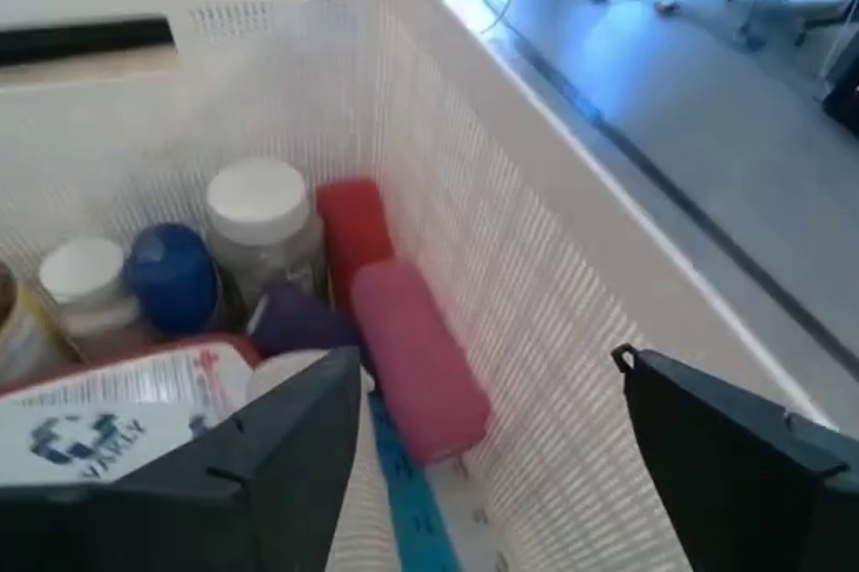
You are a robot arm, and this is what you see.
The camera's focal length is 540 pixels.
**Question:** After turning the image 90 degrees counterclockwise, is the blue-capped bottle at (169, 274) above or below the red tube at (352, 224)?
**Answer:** below

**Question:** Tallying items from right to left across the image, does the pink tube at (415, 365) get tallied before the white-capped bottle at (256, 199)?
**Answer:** yes

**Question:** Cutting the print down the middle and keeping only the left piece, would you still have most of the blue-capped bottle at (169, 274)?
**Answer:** yes

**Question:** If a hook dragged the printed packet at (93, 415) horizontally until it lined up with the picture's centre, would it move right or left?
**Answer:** right

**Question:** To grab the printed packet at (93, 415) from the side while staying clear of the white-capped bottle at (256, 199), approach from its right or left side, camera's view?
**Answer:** left

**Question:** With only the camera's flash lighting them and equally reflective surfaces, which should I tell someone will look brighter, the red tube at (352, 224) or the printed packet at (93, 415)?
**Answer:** the printed packet

